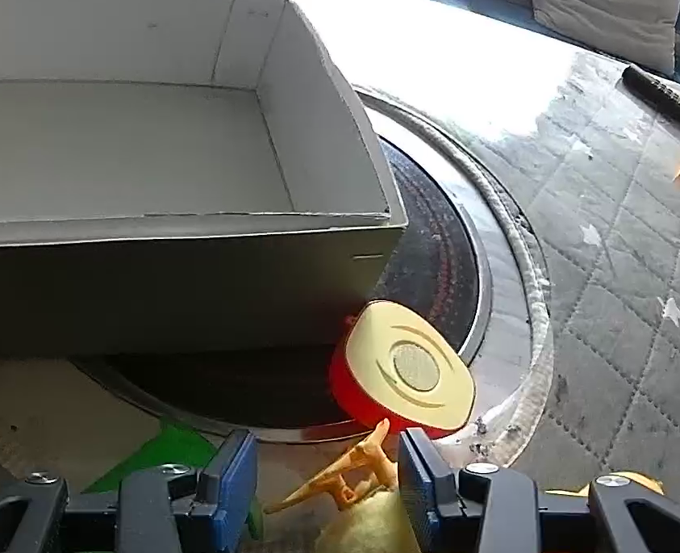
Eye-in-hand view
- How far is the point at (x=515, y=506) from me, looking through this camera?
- 0.089 metres
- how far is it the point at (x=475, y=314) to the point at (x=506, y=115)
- 0.215 metres
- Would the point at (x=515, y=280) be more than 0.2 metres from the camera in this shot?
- Yes
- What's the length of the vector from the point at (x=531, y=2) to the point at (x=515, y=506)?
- 2.021 metres
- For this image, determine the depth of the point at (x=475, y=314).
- 0.290 metres
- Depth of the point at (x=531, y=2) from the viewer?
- 1.768 metres
